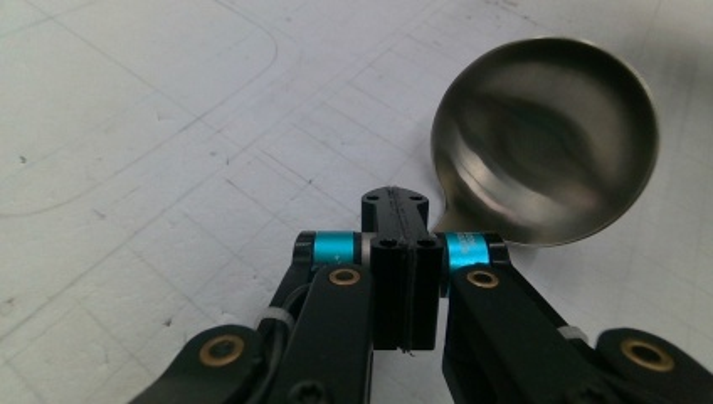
Operator: From this vantage point, how far off is pixel (527, 170)? Give it in millimetres. No need to be exact. Reply in plain English.
Robot: Roughly 127 mm from the viewpoint.
Operator: Which is the more distant of pixel (567, 310) and pixel (663, 69)? Reply in plain English.
Robot: That's pixel (663, 69).
Operator: When you look at this picture and think about how far things are from the camera, which would you say is nearer, pixel (197, 165) or pixel (412, 90)? Reply in plain English.
Robot: It looks like pixel (197, 165) is nearer.
Operator: Pixel (106, 113) is how far from the camera? Give it in millimetres. No need to be exact. Reply in plain English.
Robot: That's 148 mm.
